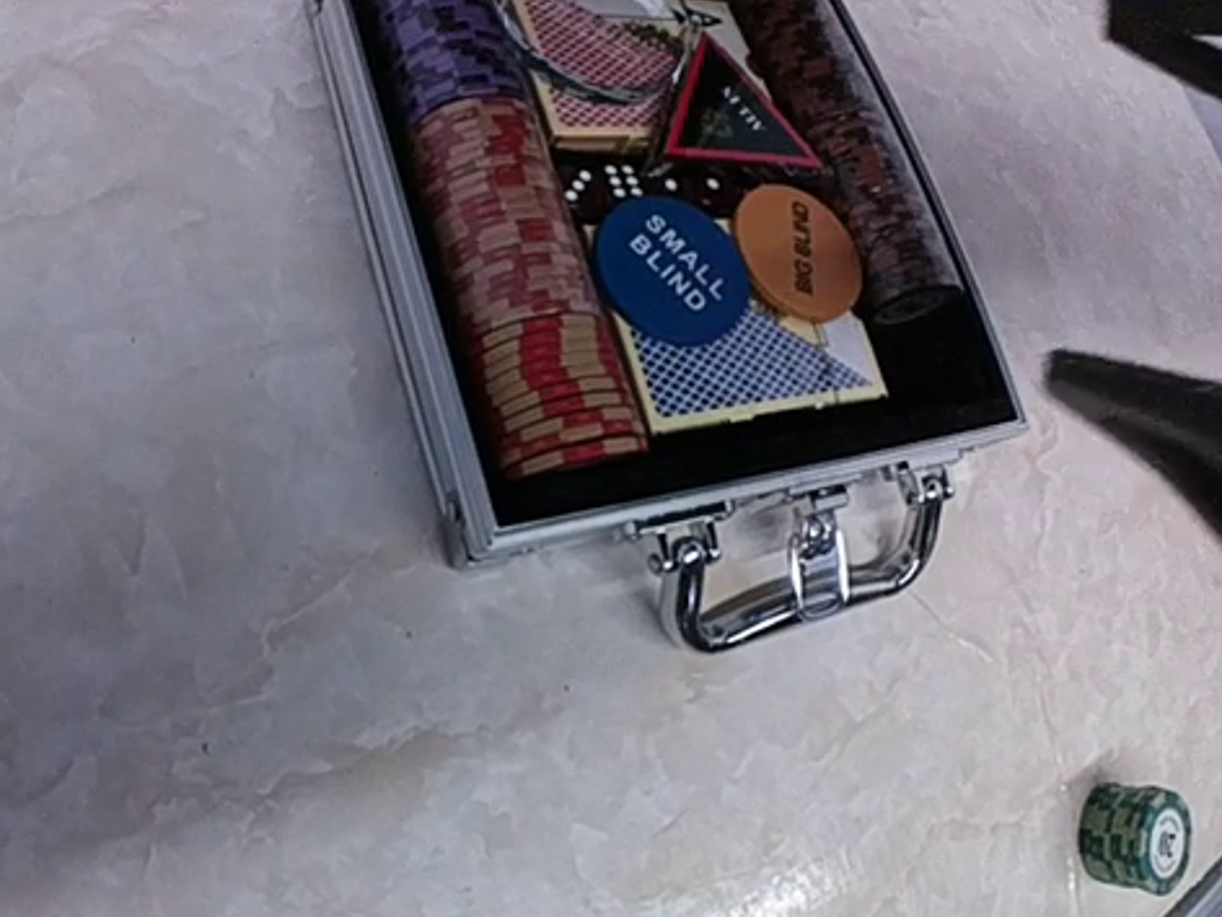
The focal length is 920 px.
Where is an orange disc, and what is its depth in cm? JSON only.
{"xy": [798, 247], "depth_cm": 26.4}
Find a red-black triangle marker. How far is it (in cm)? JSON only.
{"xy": [728, 120], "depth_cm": 25.9}
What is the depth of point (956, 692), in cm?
29.1
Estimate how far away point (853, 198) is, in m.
0.271
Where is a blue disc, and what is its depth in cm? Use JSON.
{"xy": [671, 268], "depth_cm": 24.7}
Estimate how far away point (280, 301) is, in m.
0.240
